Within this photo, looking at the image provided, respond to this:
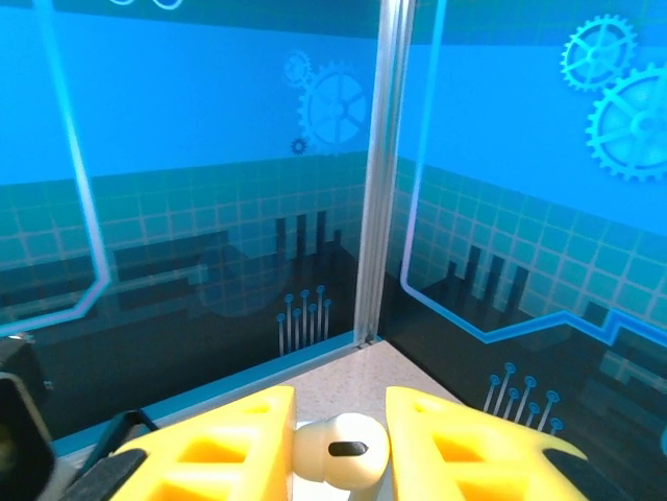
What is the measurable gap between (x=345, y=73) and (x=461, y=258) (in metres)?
0.372

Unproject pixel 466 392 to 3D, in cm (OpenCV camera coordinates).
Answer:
(24.2, 25.5, 74.9)

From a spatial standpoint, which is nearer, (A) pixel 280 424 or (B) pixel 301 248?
(A) pixel 280 424

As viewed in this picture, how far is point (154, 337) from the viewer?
0.679 m

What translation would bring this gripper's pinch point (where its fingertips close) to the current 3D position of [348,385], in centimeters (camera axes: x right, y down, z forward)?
(2.5, 21.5, 68.6)

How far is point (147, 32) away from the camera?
1.681 ft

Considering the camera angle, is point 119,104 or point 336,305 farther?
point 336,305

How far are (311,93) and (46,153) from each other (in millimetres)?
388

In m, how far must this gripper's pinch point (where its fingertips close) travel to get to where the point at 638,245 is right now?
0.531

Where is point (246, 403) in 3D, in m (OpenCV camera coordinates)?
(-0.018, 0.030, 0.082)

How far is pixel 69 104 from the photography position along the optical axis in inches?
19.49

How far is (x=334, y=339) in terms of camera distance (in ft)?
3.050

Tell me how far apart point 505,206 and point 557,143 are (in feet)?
0.376

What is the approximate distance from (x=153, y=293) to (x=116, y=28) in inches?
14.70

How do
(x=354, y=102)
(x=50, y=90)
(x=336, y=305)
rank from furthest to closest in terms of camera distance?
(x=336, y=305)
(x=354, y=102)
(x=50, y=90)

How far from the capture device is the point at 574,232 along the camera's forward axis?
539 millimetres

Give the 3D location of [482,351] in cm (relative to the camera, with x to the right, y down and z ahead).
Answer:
(25.4, 16.7, 70.3)

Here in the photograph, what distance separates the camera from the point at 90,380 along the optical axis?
0.643m

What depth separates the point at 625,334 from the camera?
0.510m

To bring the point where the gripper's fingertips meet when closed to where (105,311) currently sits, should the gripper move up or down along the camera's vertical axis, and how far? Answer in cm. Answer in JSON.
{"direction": "down", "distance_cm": 5.2}

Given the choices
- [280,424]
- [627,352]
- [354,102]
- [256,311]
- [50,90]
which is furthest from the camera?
[256,311]

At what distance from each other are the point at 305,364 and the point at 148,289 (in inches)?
14.01

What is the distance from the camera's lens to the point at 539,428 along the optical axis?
63.5 centimetres

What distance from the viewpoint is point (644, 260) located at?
478mm

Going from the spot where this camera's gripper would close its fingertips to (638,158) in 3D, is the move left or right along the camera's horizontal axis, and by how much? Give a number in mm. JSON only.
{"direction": "right", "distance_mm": 347}

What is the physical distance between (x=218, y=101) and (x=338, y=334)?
1.840ft
